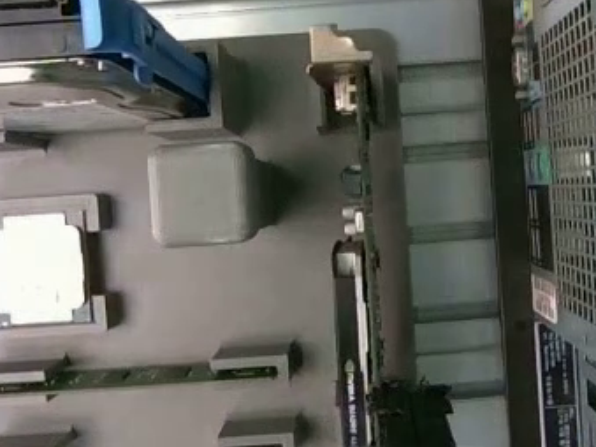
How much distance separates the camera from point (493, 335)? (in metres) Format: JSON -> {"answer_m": 0.337}
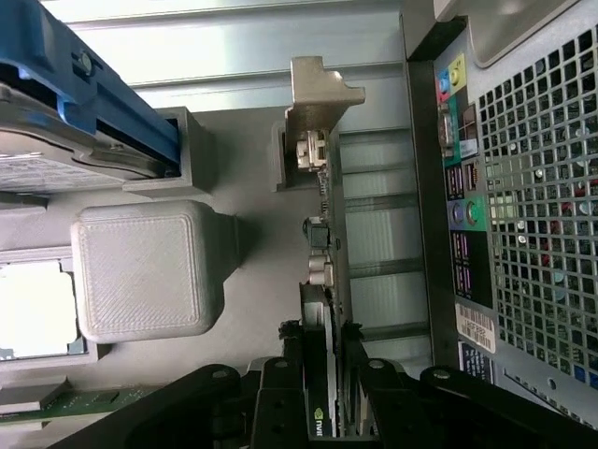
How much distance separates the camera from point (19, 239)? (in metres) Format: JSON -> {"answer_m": 0.208}
